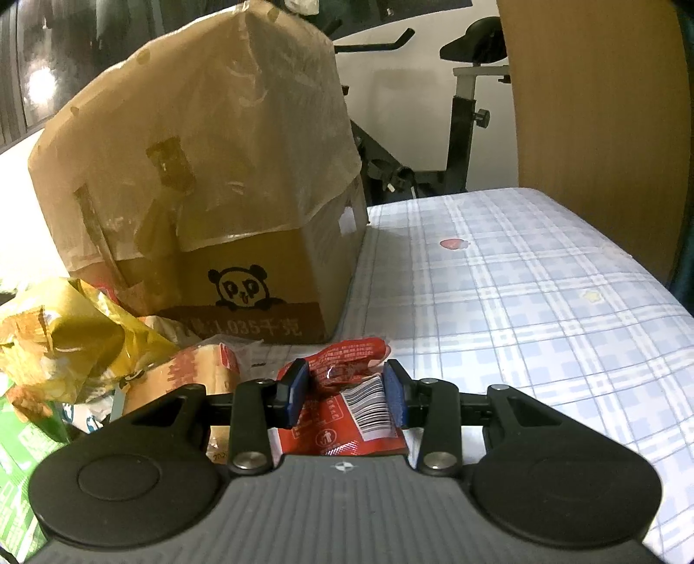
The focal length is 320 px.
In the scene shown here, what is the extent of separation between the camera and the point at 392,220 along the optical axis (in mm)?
391

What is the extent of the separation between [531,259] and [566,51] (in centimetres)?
34.9

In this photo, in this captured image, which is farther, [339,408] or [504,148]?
[504,148]

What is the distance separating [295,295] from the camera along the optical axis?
20.2 centimetres

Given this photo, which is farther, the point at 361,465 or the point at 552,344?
the point at 552,344

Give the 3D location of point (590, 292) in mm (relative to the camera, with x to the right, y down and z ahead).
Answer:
(190, 3, 198)

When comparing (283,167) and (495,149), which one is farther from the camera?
(495,149)

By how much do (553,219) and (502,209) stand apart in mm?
67

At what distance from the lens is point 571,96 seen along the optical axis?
322 mm

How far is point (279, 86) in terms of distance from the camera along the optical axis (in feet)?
0.481

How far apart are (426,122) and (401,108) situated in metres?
0.123

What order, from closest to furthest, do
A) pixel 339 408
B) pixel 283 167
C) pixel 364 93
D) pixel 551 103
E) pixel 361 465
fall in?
pixel 361 465 < pixel 339 408 < pixel 283 167 < pixel 551 103 < pixel 364 93

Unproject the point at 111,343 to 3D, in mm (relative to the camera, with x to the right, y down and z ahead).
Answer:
(-137, 33, 153)

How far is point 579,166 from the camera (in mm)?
371

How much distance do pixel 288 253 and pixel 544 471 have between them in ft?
0.545

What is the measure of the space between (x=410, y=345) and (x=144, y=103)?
22.4 cm

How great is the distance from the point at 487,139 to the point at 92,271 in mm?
1112

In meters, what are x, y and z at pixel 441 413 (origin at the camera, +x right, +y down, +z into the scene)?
(0.024, 0.032, 0.075)

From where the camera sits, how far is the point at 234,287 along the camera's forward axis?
0.208 m

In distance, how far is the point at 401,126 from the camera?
1189 millimetres

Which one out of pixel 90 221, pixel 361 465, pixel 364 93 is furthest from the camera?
pixel 364 93

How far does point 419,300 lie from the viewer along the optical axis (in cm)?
24.0

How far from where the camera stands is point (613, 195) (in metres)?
0.348
